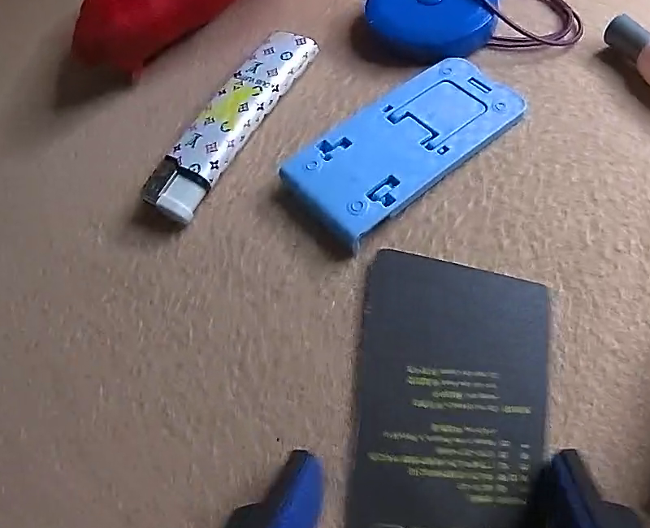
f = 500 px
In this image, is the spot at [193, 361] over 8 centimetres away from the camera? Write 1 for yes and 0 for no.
1
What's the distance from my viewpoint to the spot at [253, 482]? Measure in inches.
4.9 inches
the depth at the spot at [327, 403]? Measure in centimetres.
12.9 centimetres
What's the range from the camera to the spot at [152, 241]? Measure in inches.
6.5 inches
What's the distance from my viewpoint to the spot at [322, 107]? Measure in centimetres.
17.1 centimetres
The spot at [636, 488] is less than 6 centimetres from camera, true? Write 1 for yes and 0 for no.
0
